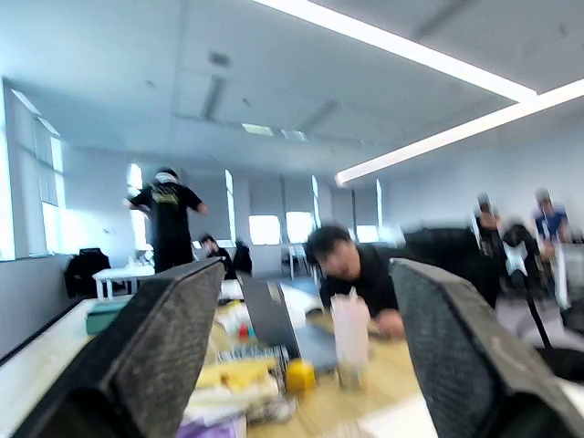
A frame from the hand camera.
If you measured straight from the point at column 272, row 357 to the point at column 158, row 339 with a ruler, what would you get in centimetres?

60.0

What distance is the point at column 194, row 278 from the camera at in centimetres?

7.4

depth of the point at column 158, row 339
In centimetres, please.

6.1

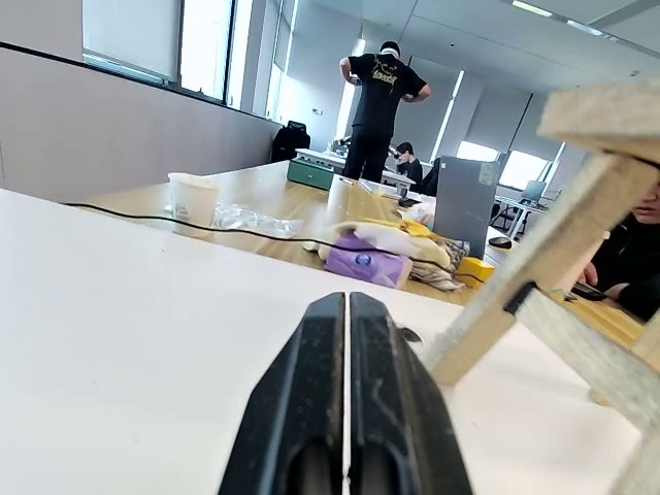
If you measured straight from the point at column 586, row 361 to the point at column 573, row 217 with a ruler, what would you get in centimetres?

8.7

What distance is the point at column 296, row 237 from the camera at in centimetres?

60.2

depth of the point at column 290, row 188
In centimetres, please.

105.2

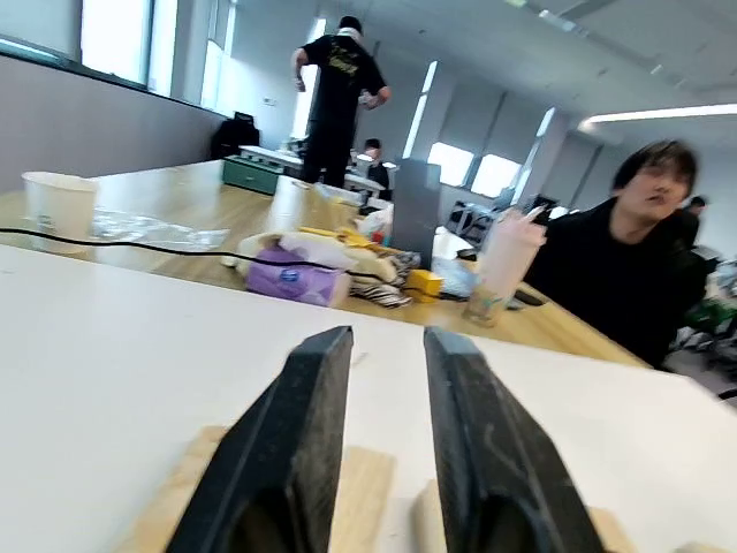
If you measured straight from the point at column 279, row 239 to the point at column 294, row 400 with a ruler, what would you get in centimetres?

46.0

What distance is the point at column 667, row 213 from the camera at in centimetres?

88.8

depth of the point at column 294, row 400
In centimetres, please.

6.3

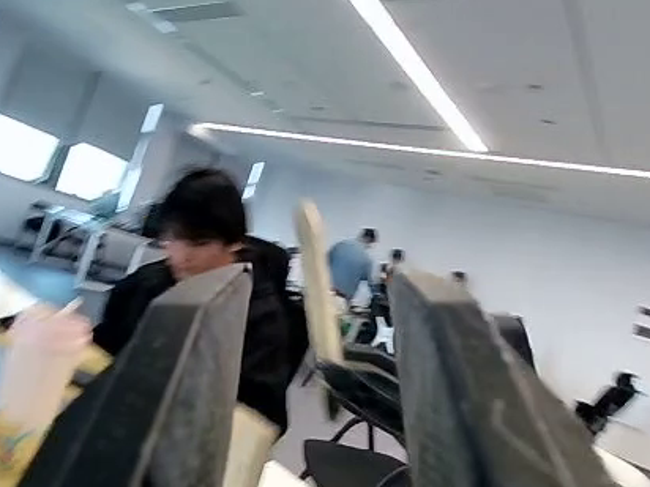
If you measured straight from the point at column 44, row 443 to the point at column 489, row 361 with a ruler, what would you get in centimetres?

5.7

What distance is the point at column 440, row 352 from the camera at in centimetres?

6.7

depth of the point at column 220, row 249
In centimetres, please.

95.5

